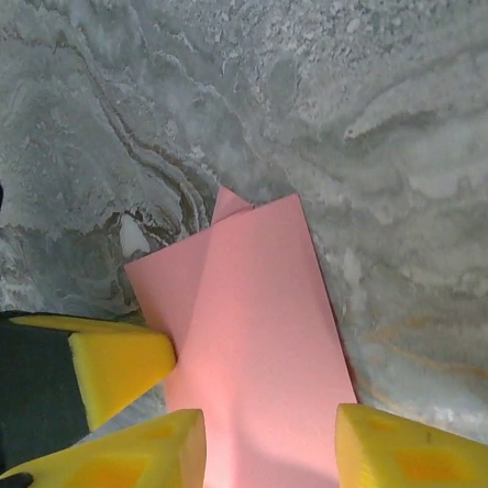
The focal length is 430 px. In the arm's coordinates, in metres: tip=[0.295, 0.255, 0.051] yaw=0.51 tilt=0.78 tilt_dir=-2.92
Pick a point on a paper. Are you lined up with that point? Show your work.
Paper: at (254, 363)
Going straight down, the gripper lands at: (357, 370)
Offset right in the image: about -0.039 m
Offset up in the image: about -0.011 m
Image right, in the arm's axes = (cos(yaw), sin(yaw)) = (cos(0.51), sin(0.51)) = (0.873, 0.488)
Image up, in the arm's axes = (-sin(yaw), cos(yaw)) = (-0.488, 0.873)
Move = offset right * image right + offset up * image up = -0.039 * (0.873, 0.488) + (-0.011) * (-0.488, 0.873) = (-0.029, -0.029) m
Target = tip + move = (0.295, 0.255) + (-0.029, -0.029) = (0.266, 0.226) m
Distance to move = sqrt((-0.029)^2 + (-0.029)^2) = 0.041 m
Lined up (within 0.02 m)? 0.041 >= 0.02, so no
